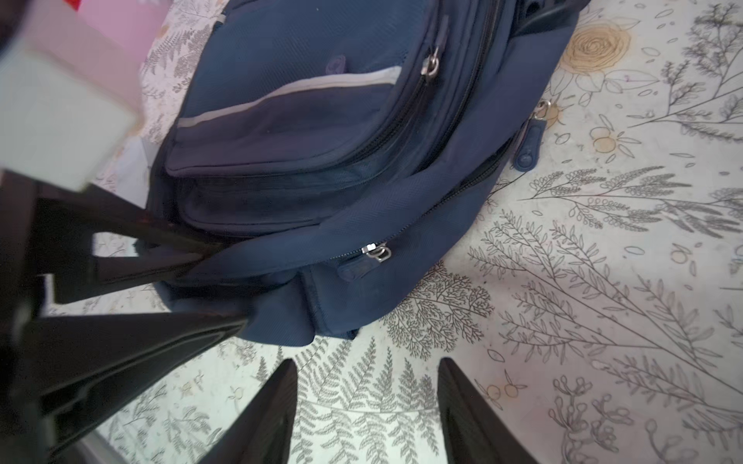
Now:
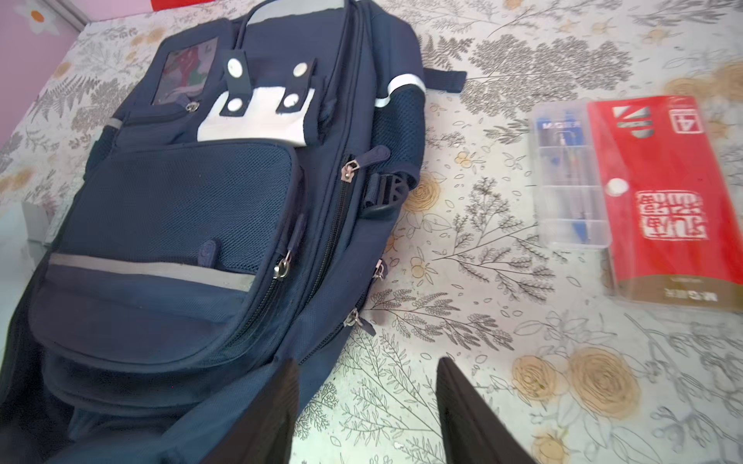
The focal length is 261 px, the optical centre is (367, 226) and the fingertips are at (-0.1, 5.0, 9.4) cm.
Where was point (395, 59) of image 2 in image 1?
out of view
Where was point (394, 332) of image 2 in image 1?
[574, 223]
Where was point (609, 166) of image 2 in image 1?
out of view
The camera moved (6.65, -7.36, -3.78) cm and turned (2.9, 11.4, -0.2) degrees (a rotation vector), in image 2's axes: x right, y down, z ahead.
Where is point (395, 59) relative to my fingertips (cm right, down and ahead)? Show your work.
Same point in image 1: out of view, so can't triangulate
Estimated depth: about 22.6 cm
Right of the camera: about 2.4 cm
Down from the camera: about -13.6 cm
Offset = (right, down, depth) - fingertips = (2.4, -13.6, 22.6) - (-0.1, 5.0, 9.4) = (2.5, -18.6, 13.2) cm
If I closed now, would that point be between the fingertips? no
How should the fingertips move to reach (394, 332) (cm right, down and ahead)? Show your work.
Same point in image 1: (574, 223)
Lens distortion: small
Without the rotation = (574, 223) rotated by (-2.9, -11.4, 0.2) degrees = (500, 236)
Disparity in x = 500 - 394 = 106 px
Pixels from centre = 500 - 367 = 133 px
Depth = (focal length * move right - pixels from centre * move ahead) / disparity = (261 * 6.65 - 133 * (-3.78)) / 106 = (1735.65 - (-502.74)) / 106 = 2238.39 / 106 = 21.1 cm
Right of the camera: about 2.2 cm
Down from the camera: about 8.1 cm
Offset = (right, down, depth) - fingertips = (2.2, 8.1, 21.1) - (-0.1, 5.0, 9.4) = (2.3, 3.1, 11.7) cm
If I closed now, would that point be between the fingertips? no
